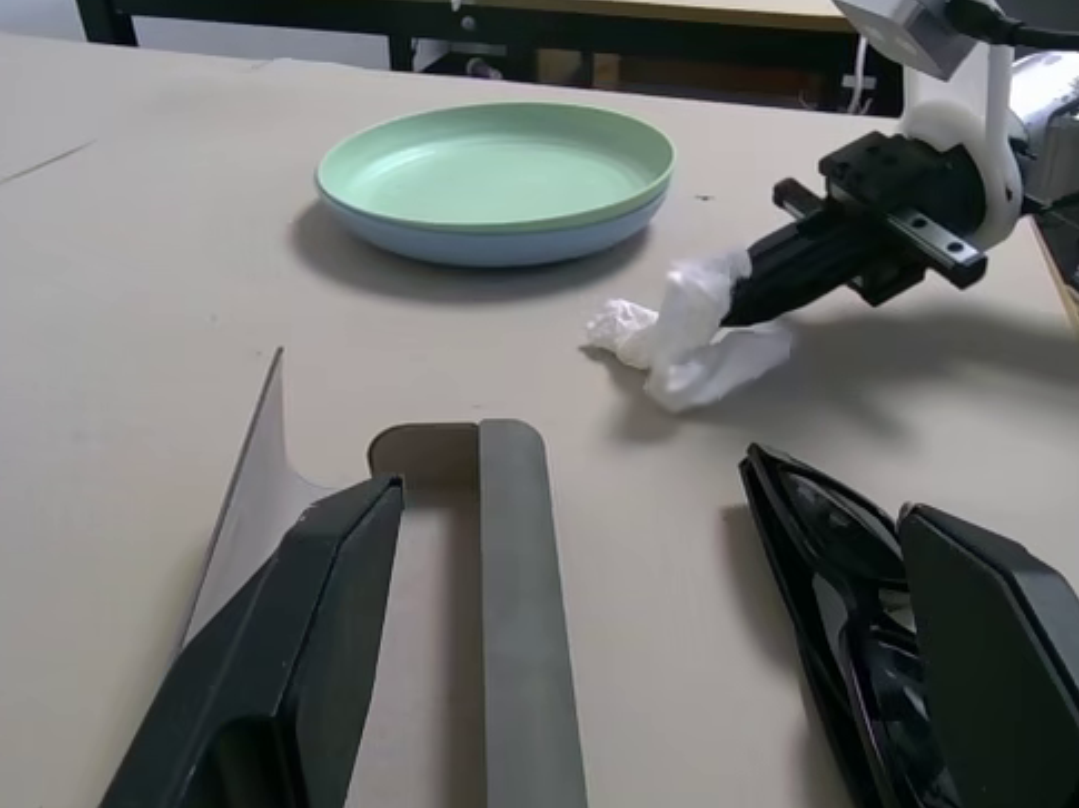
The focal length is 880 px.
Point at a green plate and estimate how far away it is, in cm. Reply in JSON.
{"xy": [528, 165], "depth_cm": 52.6}
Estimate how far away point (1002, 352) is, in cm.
38.6
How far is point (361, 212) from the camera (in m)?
0.41
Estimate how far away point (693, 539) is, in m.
0.29
